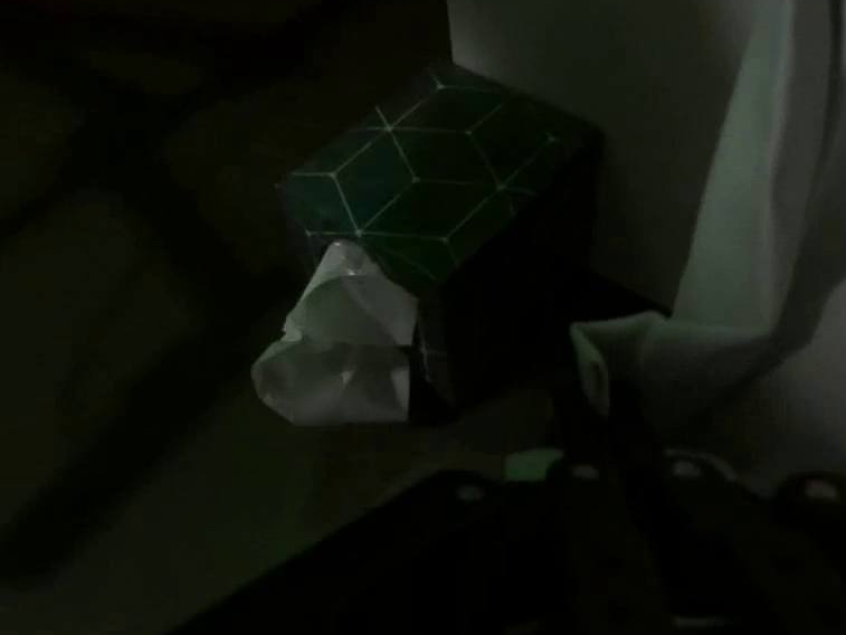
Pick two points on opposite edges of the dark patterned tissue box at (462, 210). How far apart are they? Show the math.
Actual size ≈ 16.4 cm
Edge pixels: (365, 118), (561, 304)
Apparent size = √((561 − 365)² + (304 − 118)²) = 270 px
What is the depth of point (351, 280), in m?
0.410
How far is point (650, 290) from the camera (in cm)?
49.3
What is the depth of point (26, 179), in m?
0.652
